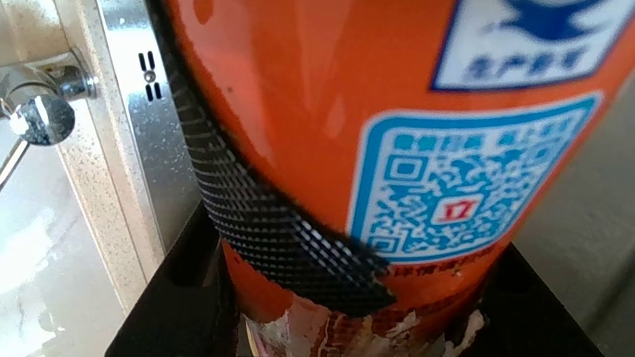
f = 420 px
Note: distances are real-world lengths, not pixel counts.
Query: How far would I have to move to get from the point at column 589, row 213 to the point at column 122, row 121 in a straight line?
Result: 41.4 centimeters
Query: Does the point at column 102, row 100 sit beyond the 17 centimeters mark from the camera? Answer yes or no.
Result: yes
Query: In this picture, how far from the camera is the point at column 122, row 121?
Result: 40.2 centimeters
